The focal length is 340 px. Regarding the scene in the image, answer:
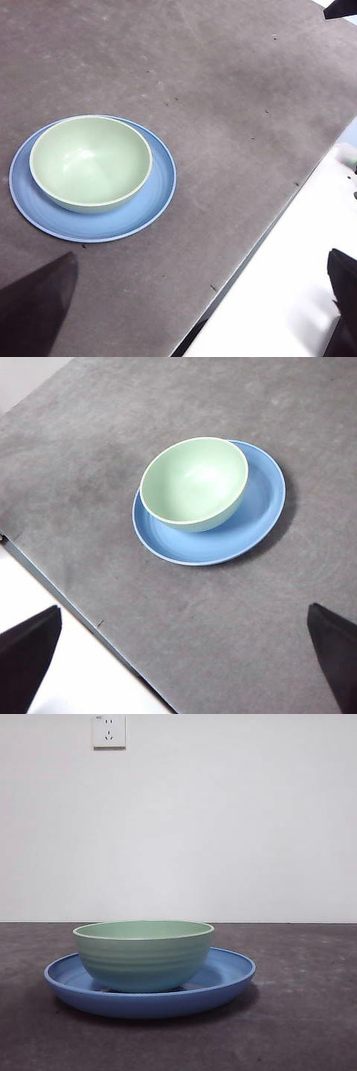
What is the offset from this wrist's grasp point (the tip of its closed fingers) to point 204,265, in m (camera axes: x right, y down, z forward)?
(0.022, 0.077, 0.288)

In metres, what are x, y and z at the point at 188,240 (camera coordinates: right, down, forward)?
(0.013, 0.079, 0.428)

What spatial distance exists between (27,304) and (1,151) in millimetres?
425

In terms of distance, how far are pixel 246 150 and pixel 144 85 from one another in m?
0.210

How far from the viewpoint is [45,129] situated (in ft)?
1.625

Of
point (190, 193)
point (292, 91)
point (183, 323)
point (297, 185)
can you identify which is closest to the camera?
point (183, 323)

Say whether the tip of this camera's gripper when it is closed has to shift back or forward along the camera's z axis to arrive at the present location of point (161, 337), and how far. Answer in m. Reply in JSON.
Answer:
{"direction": "forward", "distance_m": 0.234}

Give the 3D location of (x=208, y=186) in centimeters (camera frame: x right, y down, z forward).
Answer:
(4.3, 1.1, 48.4)

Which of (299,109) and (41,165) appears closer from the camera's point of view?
(41,165)

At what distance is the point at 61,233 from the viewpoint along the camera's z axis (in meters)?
0.403

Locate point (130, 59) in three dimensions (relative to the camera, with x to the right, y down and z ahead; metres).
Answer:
(-0.087, -0.217, 0.629)

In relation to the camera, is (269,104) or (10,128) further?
(269,104)

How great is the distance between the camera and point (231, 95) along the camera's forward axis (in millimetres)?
616

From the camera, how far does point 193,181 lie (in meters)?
0.485

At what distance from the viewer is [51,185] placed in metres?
0.425

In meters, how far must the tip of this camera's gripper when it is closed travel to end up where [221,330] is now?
0.285

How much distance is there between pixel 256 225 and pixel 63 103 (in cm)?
34.4

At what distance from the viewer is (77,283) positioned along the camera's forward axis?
1.241 feet

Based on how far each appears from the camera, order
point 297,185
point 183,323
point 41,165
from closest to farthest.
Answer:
point 183,323 < point 41,165 < point 297,185

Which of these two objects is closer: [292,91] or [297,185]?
[297,185]

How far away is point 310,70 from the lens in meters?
0.713

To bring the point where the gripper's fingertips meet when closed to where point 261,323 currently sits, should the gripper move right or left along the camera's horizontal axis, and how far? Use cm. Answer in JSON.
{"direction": "right", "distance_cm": 8.4}

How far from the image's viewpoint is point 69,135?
18.22 inches

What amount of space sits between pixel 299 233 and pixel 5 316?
1.400 feet

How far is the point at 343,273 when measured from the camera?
0.341ft

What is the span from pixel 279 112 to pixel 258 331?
391 millimetres

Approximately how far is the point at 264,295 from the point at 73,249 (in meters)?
0.232
